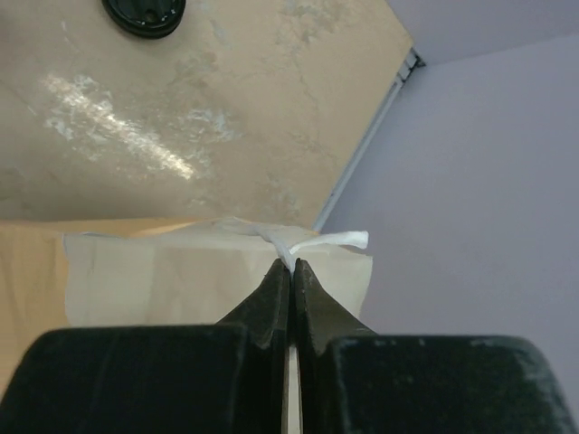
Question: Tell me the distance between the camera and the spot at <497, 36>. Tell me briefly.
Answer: Close to 56.4 centimeters.

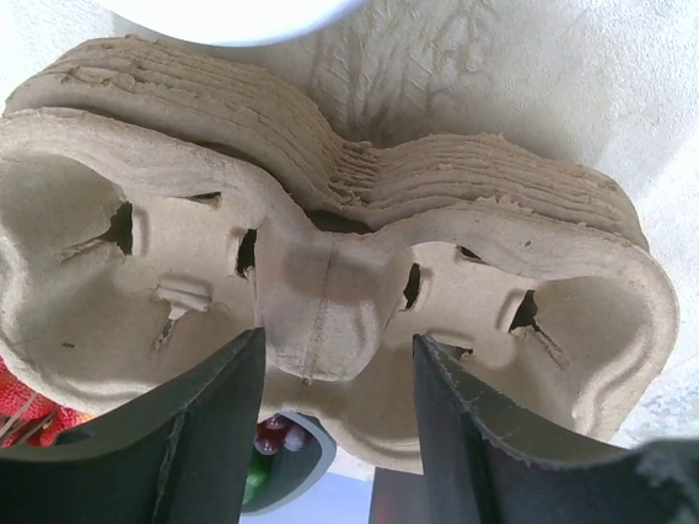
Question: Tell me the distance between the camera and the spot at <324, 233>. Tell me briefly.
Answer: Close to 13.4 centimeters.

